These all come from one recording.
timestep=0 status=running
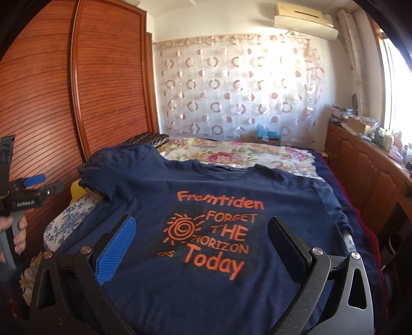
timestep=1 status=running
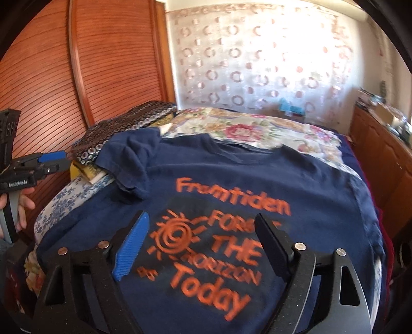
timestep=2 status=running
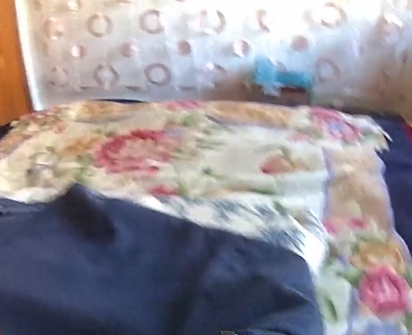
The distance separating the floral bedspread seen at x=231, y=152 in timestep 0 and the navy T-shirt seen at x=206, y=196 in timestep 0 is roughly 98 centimetres.
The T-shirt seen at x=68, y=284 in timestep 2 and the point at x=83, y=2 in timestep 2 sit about 203 centimetres from each other.
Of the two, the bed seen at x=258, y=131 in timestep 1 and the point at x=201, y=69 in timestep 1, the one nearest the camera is the bed seen at x=258, y=131 in timestep 1.
